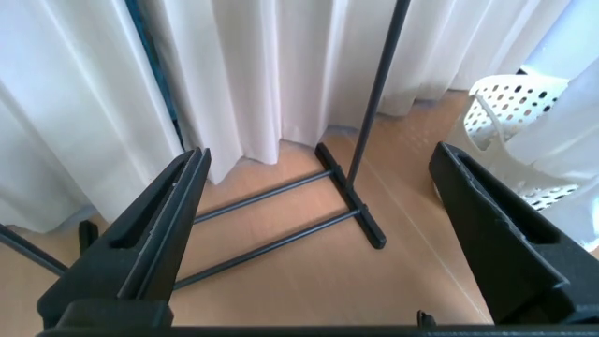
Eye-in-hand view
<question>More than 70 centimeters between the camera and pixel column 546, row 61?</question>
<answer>yes</answer>
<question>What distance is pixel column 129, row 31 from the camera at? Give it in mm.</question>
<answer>540</answer>
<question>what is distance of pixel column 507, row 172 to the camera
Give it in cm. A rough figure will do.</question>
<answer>65</answer>
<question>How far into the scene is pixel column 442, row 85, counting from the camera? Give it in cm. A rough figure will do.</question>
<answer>118</answer>
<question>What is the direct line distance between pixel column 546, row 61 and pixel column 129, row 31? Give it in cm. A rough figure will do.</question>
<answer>146</answer>
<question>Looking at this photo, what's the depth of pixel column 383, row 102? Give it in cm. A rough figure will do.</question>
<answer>113</answer>
